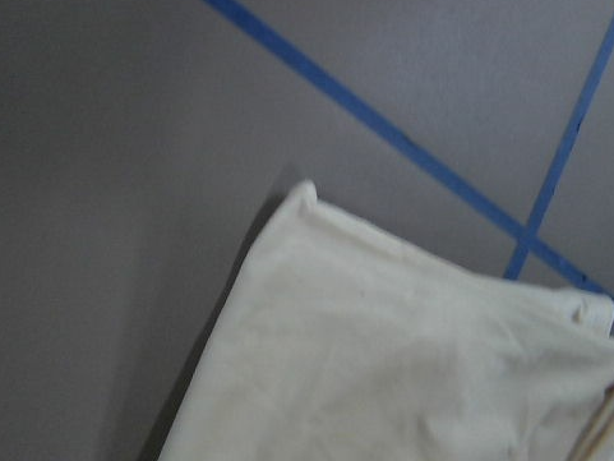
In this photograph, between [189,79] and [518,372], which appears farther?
[518,372]

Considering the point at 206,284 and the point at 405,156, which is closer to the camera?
the point at 206,284

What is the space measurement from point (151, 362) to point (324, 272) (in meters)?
0.091

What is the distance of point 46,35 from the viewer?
25.5 cm

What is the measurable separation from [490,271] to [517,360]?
54mm

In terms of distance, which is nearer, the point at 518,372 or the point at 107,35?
the point at 107,35

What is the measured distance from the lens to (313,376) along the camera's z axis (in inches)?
11.66

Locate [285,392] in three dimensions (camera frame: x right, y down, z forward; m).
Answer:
(-0.010, 0.079, 0.291)

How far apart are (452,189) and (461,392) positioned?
0.112m

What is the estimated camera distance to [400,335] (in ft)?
1.021

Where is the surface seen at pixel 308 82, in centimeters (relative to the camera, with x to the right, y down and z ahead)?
(0.1, -7.4, 29.5)

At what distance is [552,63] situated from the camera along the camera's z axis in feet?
1.171

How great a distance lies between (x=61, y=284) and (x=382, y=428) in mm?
172

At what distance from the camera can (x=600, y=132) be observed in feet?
1.219

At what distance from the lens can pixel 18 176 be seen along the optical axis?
25.1 centimetres

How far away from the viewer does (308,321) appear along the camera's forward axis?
0.295 m

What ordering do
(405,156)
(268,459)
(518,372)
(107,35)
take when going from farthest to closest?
(518,372), (405,156), (268,459), (107,35)

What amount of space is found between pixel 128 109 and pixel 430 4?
173mm

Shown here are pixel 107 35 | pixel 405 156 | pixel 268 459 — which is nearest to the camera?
pixel 107 35

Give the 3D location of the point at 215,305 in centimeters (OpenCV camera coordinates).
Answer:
(-4.3, 3.5, 28.0)

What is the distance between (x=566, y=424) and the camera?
353 mm

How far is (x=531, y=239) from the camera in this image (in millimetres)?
348

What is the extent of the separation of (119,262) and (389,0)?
0.192 m
